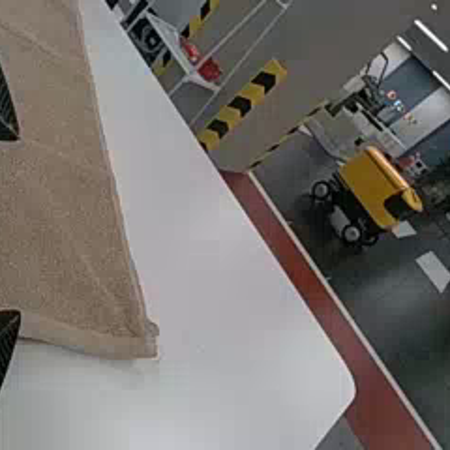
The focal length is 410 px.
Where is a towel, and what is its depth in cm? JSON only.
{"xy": [42, 261], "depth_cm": 31.3}
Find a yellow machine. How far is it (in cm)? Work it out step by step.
Pixel: (370, 197)
Edge pixels: (344, 166), (387, 229)
Size in pixels = sqrt((387 - 344)**2 + (229 - 166)**2) = 76 px
True size ~ 72.4 cm
Depth = focal length * true size / size in pixels = 410 * 72.4 / 76 = 390.6 cm
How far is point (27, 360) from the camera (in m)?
0.264
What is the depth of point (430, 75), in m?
10.248
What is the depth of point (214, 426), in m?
0.334
